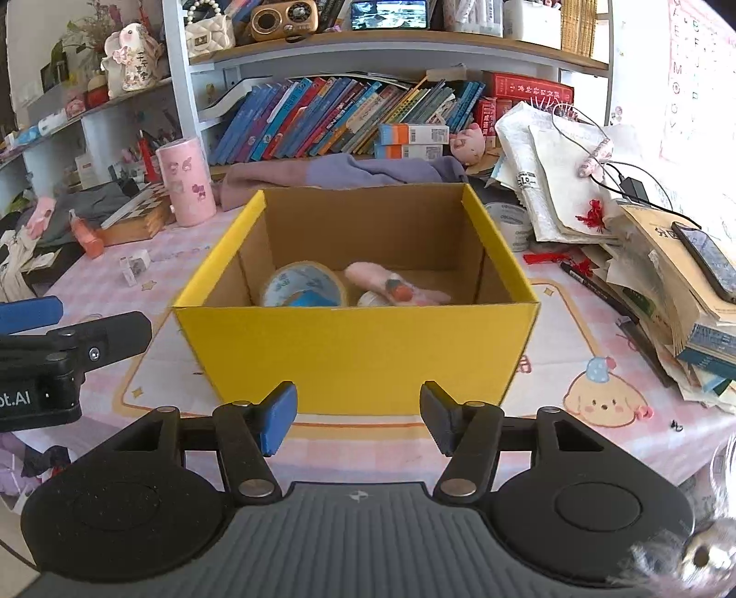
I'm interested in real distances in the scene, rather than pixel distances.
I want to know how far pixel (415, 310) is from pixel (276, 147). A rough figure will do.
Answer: about 0.69 meters
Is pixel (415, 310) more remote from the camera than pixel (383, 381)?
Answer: no
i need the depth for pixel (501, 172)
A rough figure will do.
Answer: about 0.49 meters
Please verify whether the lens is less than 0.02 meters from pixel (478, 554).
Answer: no
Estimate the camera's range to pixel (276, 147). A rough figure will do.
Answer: about 0.74 meters
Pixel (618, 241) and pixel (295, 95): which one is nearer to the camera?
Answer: pixel (618, 241)
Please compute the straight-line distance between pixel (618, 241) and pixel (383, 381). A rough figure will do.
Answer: about 0.42 meters
